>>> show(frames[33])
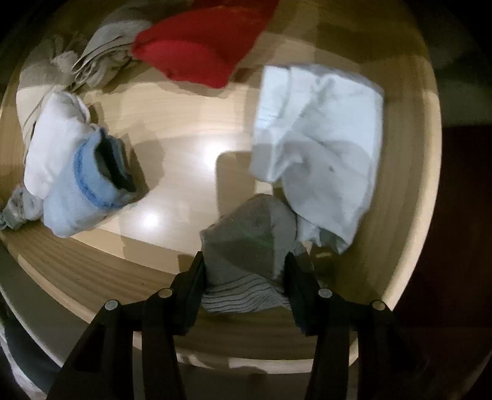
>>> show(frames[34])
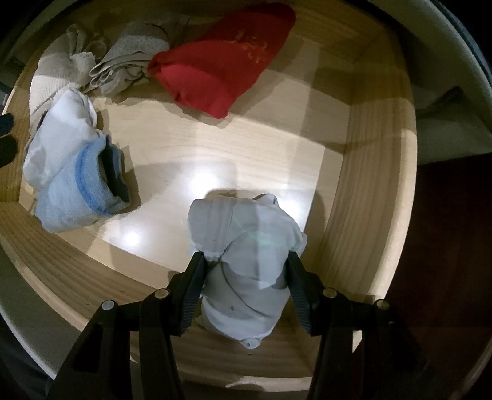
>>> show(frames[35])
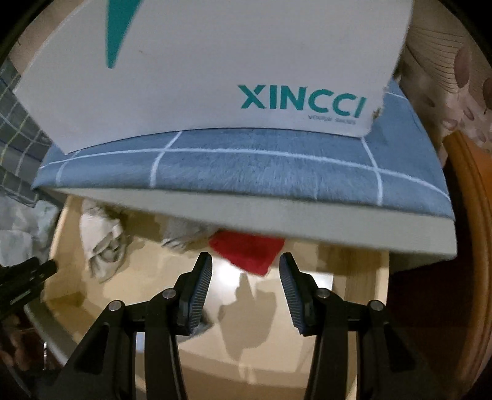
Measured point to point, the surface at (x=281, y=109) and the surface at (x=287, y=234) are 3 inches apart.
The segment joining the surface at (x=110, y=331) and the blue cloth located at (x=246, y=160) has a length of 4 inches.
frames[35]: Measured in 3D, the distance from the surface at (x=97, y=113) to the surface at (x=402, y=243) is 9 inches.
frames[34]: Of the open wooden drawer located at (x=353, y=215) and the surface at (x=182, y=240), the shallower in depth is the open wooden drawer located at (x=353, y=215).
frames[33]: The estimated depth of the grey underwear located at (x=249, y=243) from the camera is 4 inches.
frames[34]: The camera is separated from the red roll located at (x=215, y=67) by 4 inches.
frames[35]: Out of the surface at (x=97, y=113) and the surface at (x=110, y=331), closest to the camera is the surface at (x=110, y=331).
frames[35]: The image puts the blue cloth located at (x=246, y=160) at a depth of 4 inches.
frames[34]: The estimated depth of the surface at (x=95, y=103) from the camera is 5 inches.
